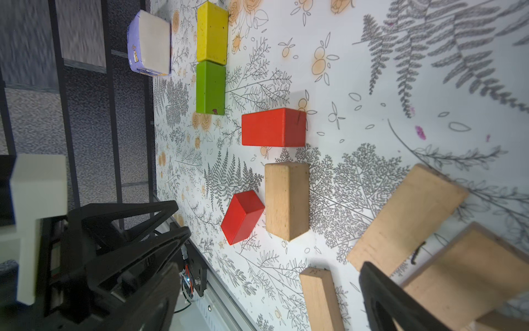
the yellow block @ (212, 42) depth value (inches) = 9
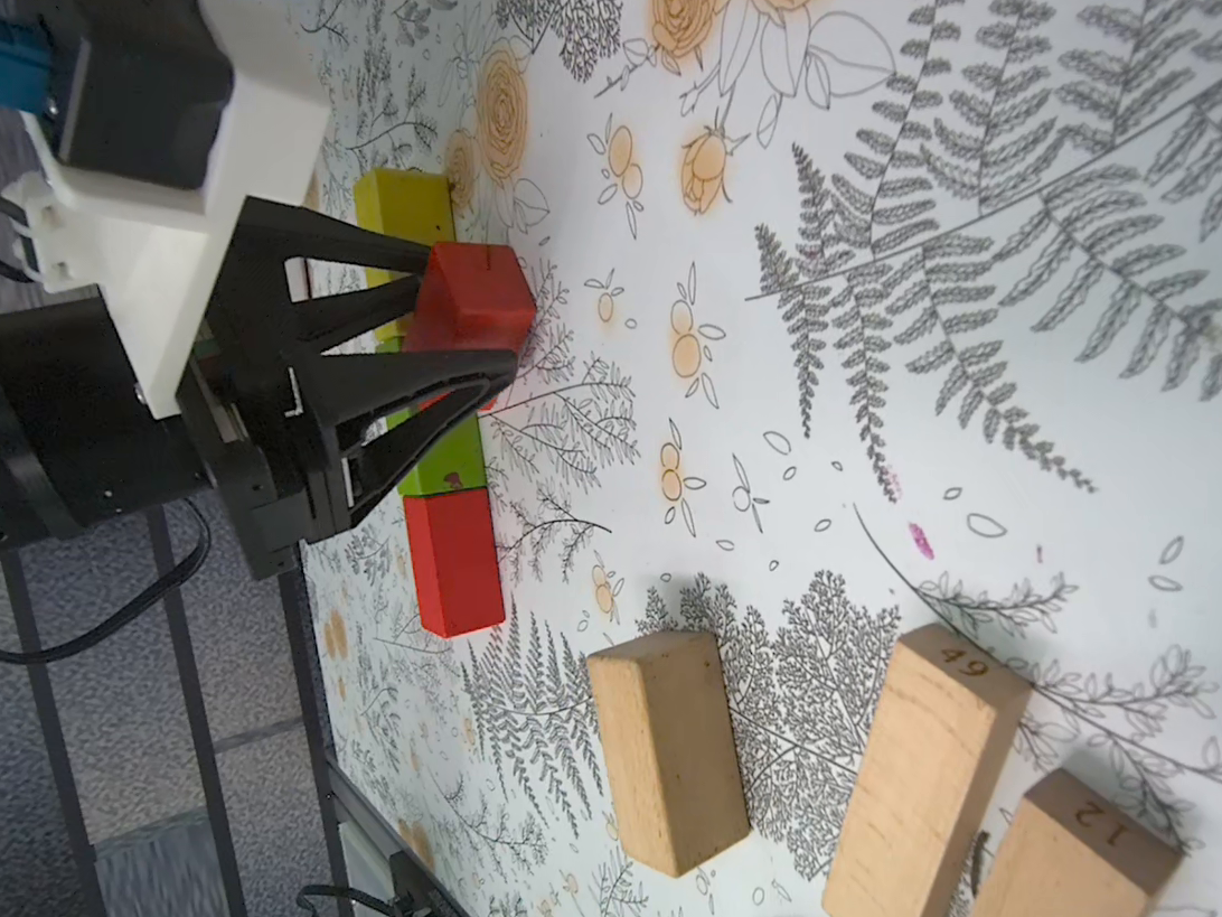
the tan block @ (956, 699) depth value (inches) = 6
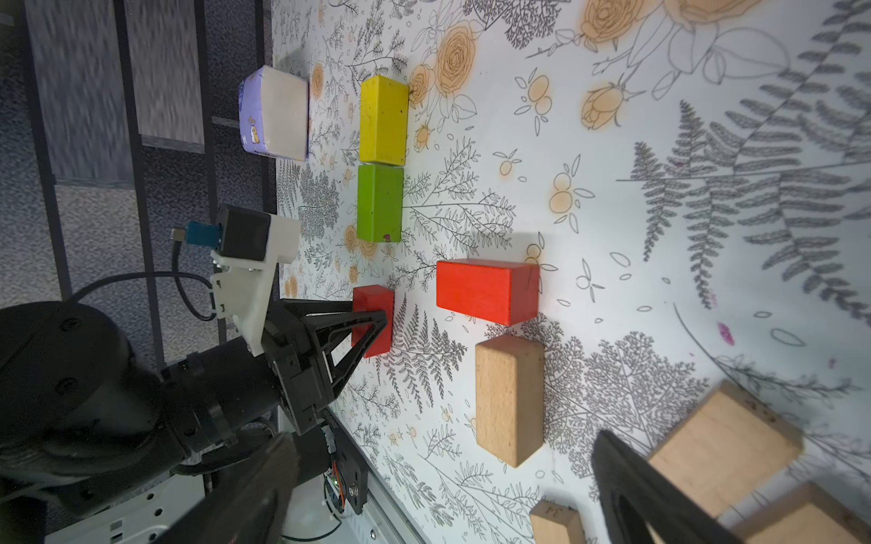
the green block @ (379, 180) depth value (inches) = 10
